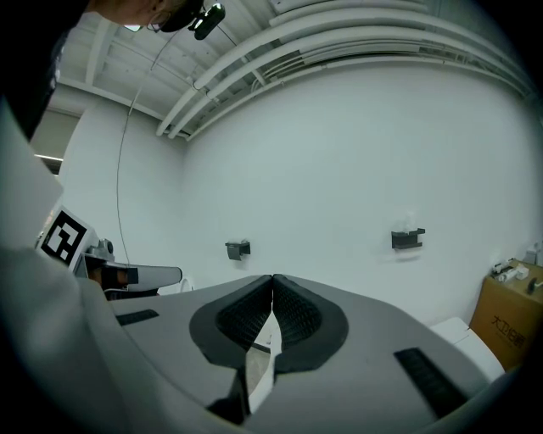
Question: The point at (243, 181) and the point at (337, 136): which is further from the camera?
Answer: The point at (243, 181)

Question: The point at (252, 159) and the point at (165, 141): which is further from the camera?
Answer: The point at (165, 141)

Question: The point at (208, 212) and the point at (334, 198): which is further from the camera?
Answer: The point at (208, 212)

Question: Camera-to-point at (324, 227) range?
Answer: 74.0 cm

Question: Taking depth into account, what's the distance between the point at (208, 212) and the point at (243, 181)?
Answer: 51.2 cm

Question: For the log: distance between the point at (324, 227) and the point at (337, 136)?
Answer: 59.7 cm

